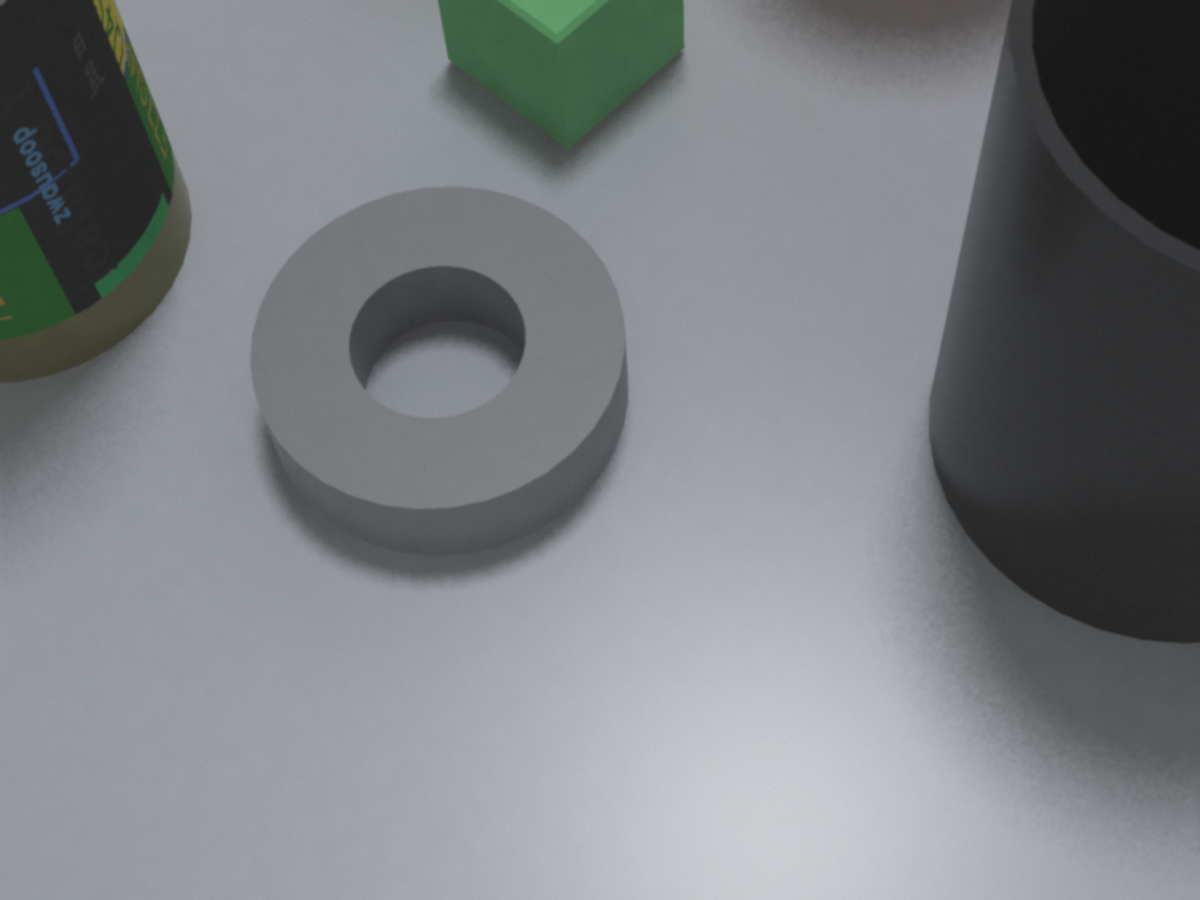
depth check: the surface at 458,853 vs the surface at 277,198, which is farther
surface at 277,198
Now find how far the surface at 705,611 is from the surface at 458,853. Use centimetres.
6.0
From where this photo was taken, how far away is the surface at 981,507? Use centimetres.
33.7
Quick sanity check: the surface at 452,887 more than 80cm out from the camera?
No.
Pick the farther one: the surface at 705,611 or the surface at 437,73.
surface at 437,73
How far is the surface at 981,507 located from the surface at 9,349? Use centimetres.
18.0
